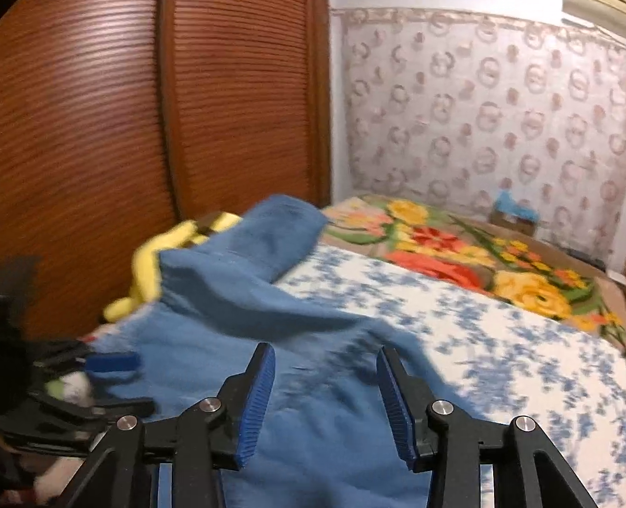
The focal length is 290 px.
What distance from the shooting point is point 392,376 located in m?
0.093

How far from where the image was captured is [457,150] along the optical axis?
1.706m

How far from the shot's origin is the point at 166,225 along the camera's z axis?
2.870 ft

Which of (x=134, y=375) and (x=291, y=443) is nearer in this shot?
(x=291, y=443)

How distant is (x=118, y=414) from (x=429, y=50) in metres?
2.226

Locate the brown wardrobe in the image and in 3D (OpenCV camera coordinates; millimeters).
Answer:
[99, 131], at (-599, -358, 590)

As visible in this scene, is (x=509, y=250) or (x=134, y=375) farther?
(x=509, y=250)

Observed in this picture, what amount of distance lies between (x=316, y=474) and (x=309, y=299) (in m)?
0.241

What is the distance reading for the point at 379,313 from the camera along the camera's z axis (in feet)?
1.139

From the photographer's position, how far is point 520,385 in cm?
22.5

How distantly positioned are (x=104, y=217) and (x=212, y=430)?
0.865 metres

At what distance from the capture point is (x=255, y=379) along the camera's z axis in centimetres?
9.3

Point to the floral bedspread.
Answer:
(497, 332)

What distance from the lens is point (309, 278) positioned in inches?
16.61

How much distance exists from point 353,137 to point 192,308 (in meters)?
2.148

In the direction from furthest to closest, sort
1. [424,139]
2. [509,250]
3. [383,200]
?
[424,139] → [383,200] → [509,250]

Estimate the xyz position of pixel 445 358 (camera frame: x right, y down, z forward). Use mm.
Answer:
(143, 112, 275)

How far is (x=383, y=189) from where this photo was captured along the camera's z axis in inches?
86.17

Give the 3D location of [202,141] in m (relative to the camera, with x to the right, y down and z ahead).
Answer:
(-0.362, -0.374, 0.850)
